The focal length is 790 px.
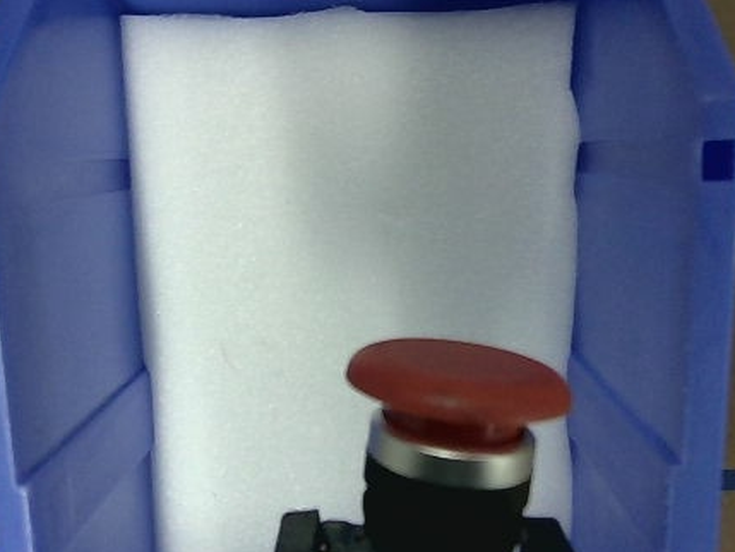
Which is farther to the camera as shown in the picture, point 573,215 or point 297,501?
point 297,501

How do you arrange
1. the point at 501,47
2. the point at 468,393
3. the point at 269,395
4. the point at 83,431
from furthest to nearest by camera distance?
the point at 269,395 → the point at 501,47 → the point at 83,431 → the point at 468,393

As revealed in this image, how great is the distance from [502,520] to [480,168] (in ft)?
0.636

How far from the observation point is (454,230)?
0.312 meters

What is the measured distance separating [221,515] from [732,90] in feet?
0.820

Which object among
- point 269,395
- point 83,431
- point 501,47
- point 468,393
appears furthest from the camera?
point 269,395

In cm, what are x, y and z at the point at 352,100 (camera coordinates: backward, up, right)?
(-30.5, 6.7, -0.6)

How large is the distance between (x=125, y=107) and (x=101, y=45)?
28 mm

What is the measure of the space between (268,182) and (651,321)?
153 mm

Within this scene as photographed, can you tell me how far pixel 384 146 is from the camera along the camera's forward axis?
0.307 meters

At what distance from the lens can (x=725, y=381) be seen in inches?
8.13

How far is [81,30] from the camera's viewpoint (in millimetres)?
266

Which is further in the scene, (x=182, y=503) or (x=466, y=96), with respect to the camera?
(x=182, y=503)

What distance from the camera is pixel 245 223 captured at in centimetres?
31.2

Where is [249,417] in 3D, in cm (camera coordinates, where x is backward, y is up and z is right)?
(-32.5, -5.8, -4.8)

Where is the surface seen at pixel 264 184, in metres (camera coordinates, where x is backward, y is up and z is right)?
(-0.310, 0.036, -0.040)

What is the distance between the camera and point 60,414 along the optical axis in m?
0.246

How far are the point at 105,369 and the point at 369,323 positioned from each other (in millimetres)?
101

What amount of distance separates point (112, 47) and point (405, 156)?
0.116 meters

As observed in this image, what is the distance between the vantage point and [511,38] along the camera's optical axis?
30.0 centimetres

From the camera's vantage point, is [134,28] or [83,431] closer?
[83,431]

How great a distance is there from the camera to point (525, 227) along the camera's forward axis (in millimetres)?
311

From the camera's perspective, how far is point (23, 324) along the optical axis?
223 mm
